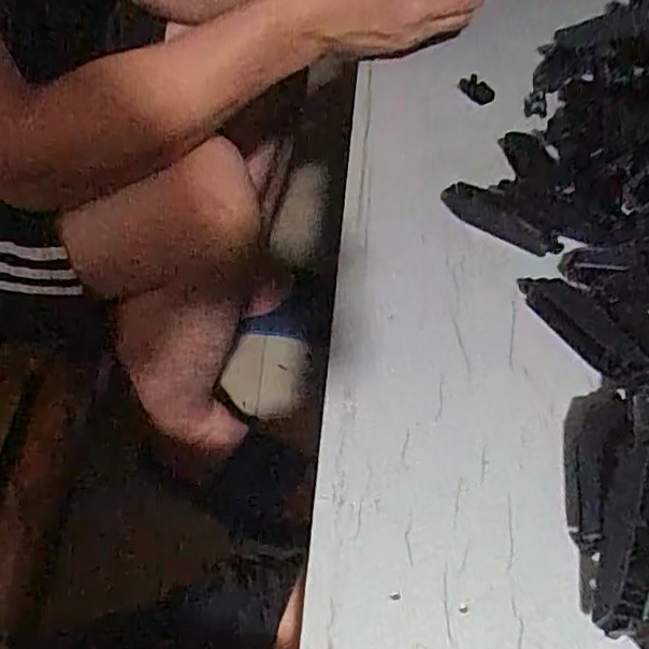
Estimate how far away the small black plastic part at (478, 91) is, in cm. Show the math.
Endpoints: (462, 77), (491, 102)
Real size ≈ 2.7 cm
Apparent size = √((491 - 462)² + (102 - 77)²) = 38 px
Focal length ≈ 690 px
Distance from the camera = focal length · real size / apparent size = 690 · 2.7 / 38 = 49.0 cm
